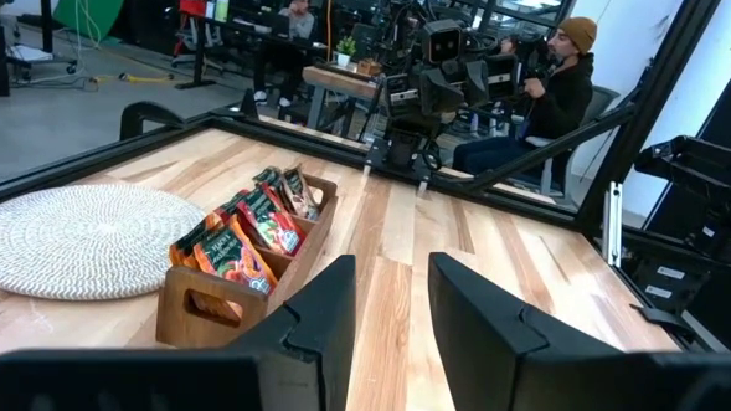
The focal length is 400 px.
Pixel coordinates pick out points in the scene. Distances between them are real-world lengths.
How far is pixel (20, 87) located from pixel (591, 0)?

4.529 m.

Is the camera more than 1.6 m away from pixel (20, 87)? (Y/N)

Y.

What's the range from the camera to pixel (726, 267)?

0.747 m.

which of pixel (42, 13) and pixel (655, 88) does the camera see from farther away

Pixel (42, 13).

